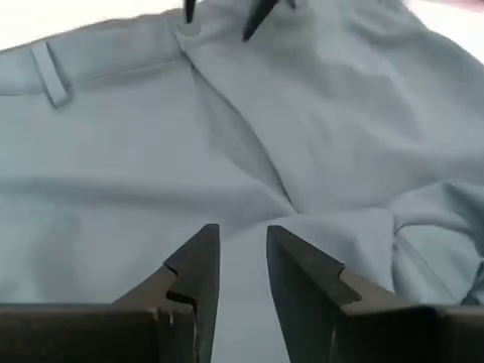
1. Along the approach vector, what's the offset from the TCP to the cloth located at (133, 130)? Roughly is fine.
6 inches.
2. How far left or right should I steer the arm to line up with the cloth? Roughly is fine.
Left: 3 inches.
